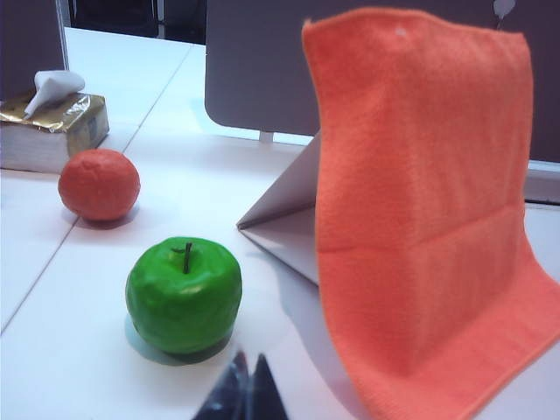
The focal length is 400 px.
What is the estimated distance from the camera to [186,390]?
26.6 cm

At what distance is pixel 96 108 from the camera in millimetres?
534

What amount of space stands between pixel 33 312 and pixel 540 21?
28.33 inches

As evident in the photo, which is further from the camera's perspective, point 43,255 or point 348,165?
point 43,255

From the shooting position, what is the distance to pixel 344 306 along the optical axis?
27.6 centimetres

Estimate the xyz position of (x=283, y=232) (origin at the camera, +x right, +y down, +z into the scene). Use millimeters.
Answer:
(-5, 23, 432)

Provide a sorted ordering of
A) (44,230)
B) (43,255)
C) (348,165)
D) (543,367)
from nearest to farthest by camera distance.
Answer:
(348,165), (543,367), (43,255), (44,230)

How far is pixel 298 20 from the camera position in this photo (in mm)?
556

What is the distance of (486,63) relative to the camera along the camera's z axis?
0.959ft

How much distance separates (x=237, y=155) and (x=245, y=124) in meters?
0.065

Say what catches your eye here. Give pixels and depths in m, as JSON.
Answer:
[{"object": "gold tissue box", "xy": [52, 131], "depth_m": 0.450}, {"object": "green apple", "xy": [184, 297], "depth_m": 0.254}, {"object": "cloth", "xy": [420, 210], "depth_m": 0.268}, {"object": "orange fruit", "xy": [99, 184], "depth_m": 0.371}]

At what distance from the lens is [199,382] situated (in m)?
0.272

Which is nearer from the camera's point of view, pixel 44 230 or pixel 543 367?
pixel 543 367

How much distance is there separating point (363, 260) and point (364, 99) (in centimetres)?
10.6

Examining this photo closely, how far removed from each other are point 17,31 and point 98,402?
1.749 feet

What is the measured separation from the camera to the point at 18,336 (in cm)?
28.3

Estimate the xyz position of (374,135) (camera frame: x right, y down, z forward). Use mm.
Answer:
(54, -47, 246)

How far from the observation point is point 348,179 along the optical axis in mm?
255
